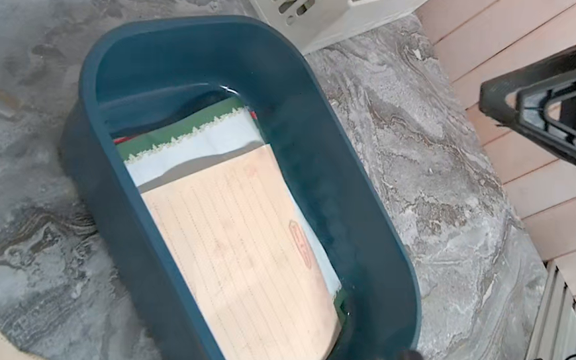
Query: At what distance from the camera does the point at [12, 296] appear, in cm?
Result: Roughly 24.6cm
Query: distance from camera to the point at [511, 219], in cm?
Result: Roughly 62.2cm
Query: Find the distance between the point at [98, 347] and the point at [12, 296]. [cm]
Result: Roughly 4.4cm
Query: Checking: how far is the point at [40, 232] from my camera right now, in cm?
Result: Roughly 26.0cm
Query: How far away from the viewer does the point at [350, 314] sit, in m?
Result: Roughly 0.348m
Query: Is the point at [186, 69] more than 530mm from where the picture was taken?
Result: No
